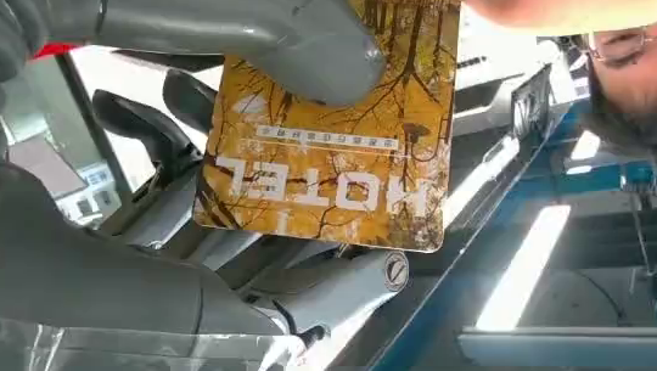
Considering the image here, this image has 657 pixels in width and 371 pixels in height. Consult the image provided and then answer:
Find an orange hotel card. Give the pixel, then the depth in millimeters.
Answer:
[336,140], 113 millimeters

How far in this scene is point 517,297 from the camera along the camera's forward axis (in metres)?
2.850

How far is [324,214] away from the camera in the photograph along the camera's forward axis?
11.1 centimetres

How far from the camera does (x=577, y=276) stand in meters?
3.131

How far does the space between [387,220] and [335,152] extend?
0.018 meters

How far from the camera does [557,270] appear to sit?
3.256 meters

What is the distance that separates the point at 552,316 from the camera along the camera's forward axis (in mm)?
2905

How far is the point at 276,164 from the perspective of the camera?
0.374 ft

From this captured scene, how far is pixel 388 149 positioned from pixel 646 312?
317.0cm

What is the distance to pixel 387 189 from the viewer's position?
4.35 inches

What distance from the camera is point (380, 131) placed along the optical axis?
112mm

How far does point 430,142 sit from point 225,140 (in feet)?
0.146

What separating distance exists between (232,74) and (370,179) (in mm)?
39

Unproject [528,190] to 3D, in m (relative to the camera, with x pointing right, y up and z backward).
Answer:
(1.661, -0.040, -4.249)

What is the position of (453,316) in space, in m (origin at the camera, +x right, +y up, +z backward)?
(0.739, -0.771, -3.091)
